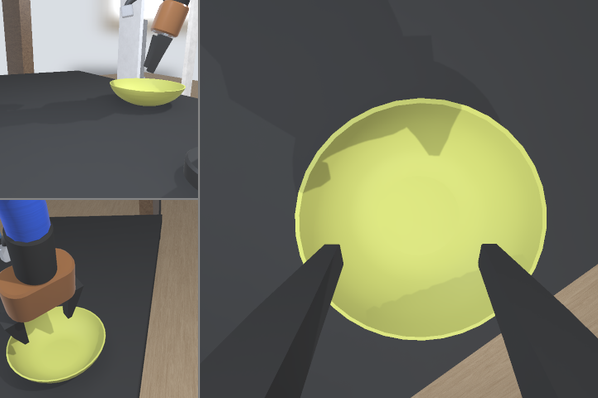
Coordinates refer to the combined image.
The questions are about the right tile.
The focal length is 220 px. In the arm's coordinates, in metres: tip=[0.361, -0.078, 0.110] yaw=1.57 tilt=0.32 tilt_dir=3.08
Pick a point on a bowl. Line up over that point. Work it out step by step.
Bowl: at (420, 214)
Where the gripper would land: (408, 217)
Offset right in the picture ≈ 0.011 m
Offset up in the picture ≈ 0.002 m
Picture right, in the arm's axes = (cos(yaw), sin(yaw)) = (cos(1.57), sin(1.57)) = (0.001, 1.000)
Picture up, in the arm's axes = (-sin(yaw), cos(yaw)) = (-1.000, 0.001)
Move = offset right · picture right + offset up · picture up = 0.011 · (0.001, 1.000) + 0.002 · (-1.000, 0.001) = (-0.002, 0.011) m
Goal = tip + move = (0.361, -0.078) + (-0.002, 0.011) = (0.359, -0.067) m
Distance to move = √((-0.002)² + 0.011²) = 0.011 m
Lined up already (within 0.02 m)? 0.011 < 0.02, so yes
